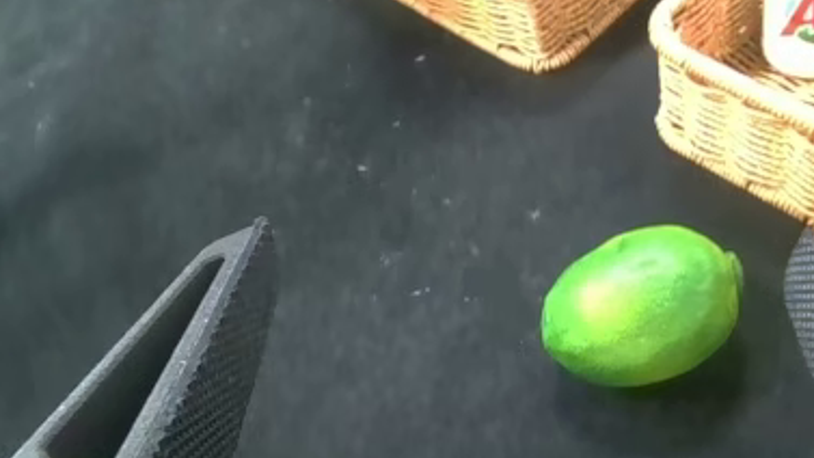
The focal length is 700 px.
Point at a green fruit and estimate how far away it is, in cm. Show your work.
Pixel: (640, 312)
Edges: (545, 305), (737, 305)
Apparent size = 737 − 545 = 192 px
Physical size ≈ 7.6 cm
Depth = focal length × physical size / apparent size = 700 × 7.6 / 192 = 27.7 cm
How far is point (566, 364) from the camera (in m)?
0.294
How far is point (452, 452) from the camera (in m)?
0.320
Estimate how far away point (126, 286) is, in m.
0.427
